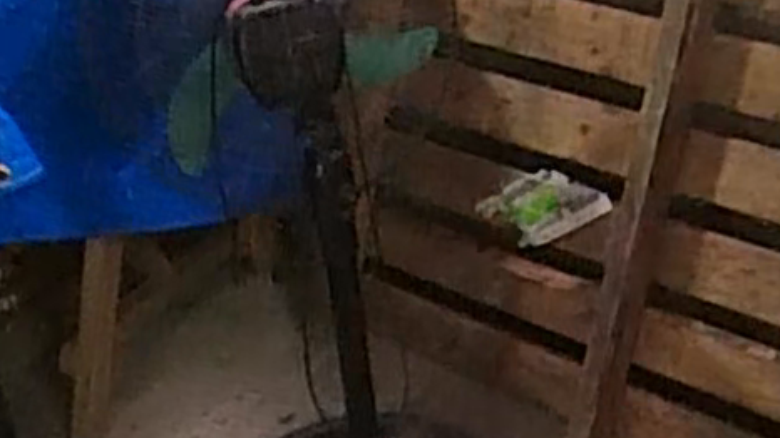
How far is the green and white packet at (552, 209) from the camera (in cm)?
161.0
